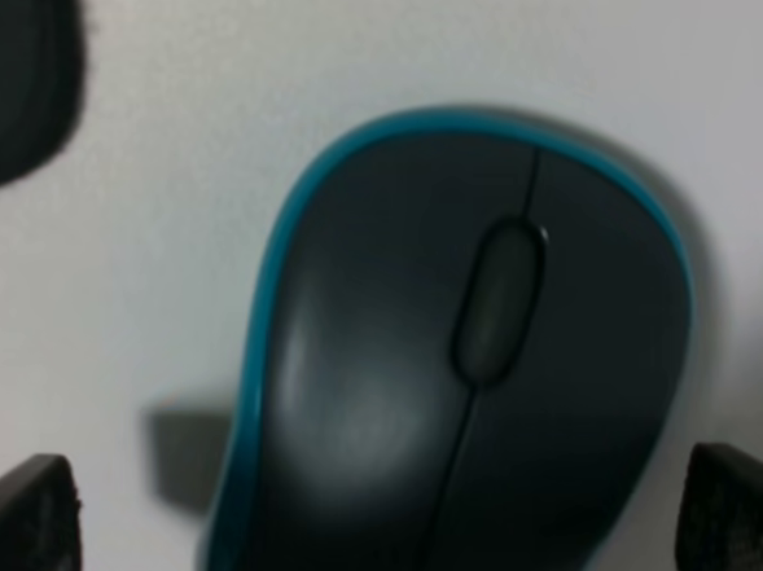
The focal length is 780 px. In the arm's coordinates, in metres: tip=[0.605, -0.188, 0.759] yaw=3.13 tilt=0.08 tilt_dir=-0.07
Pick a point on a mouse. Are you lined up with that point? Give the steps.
Mouse: at (452, 372)
Where the gripper would land: (376, 511)
Offset right in the picture ≈ 0.009 m
Offset up in the picture ≈ 0.031 m
Picture right, in the arm's axes = (cos(yaw), sin(yaw)) = (cos(3.13), sin(3.13)) = (-1.000, 0.012)
Picture up, in the arm's axes = (-sin(yaw), cos(yaw)) = (-0.012, -1.000)
Move = offset right × picture right + offset up × picture up = 0.009 × (-1.000, 0.012) + 0.031 × (-0.012, -1.000) = (-0.009, -0.031) m
Target = tip + move = (0.605, -0.188) + (-0.009, -0.031) = (0.596, -0.219) m
Length of the move = √((-0.009)² + (-0.031)²) = 0.032 m
Lined up (within 0.02 m)? 0.032 ≥ 0.02, so no
